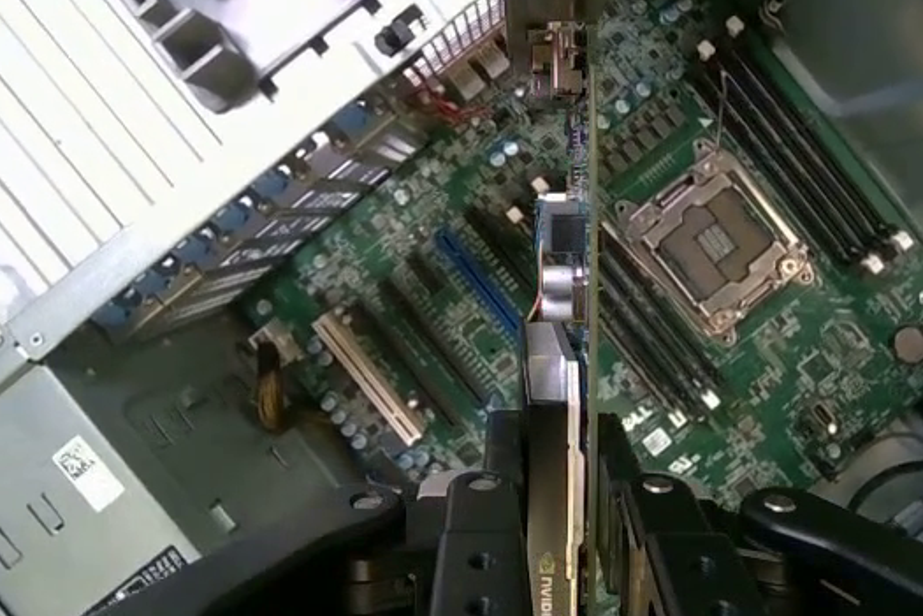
**What should the robot do to move the processor socket at (709, 238) to where the motherboard at (779, 317) is? Give the distances along the camera's left/right, up/down and forward/back. In inches, please. Positive means right and up and forward.**
1.6, -1.7, 0.0

**In this gripper camera view, is the processor socket narrow enough to fit between fingers that open to 1.4 in? Yes or no?**
no

